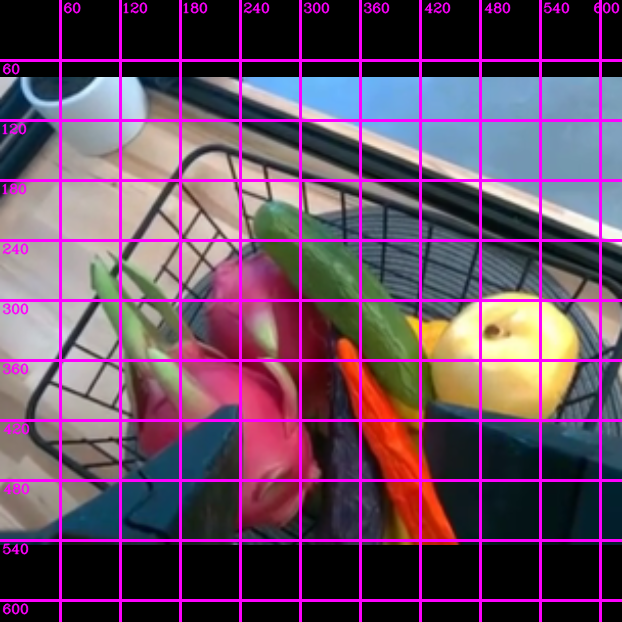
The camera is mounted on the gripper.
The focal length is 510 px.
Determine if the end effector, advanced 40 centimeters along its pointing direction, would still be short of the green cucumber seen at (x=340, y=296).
No.
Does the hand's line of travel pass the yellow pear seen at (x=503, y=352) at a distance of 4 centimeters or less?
No.
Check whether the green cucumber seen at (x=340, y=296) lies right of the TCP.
Yes.
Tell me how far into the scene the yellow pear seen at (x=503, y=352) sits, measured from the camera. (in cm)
Judging by eye, the yellow pear seen at (x=503, y=352) is 25.9 centimeters from the camera.
